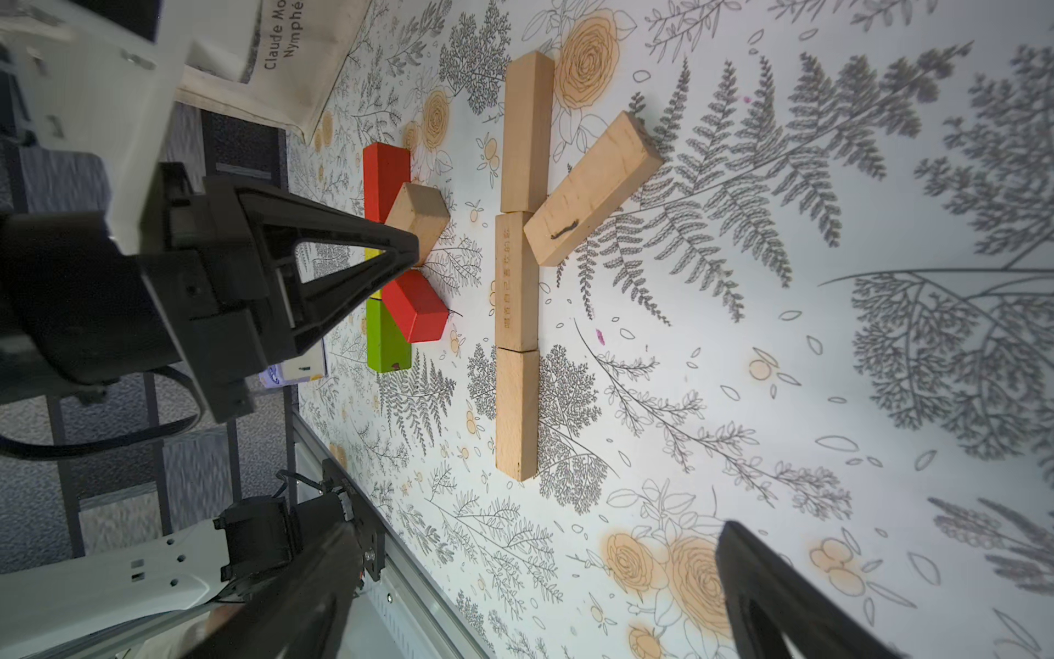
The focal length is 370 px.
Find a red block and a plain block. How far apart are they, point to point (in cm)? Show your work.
Red block: pixel (419, 312), depth ≈ 27.9 cm
Plain block: pixel (620, 163), depth ≈ 15.9 cm
Offset in the image plane ≈ 13.5 cm
Depth offset = 27.9 - 15.9 = 12.0 cm
Total distance = √(offset in the image plane² + depth offset²) = √(13.5² + 12.0²) = 18.1 cm
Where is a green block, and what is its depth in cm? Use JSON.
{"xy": [390, 353], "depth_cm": 33.0}
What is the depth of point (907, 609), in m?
0.12
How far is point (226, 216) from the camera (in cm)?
12.7
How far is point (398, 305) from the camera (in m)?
0.29
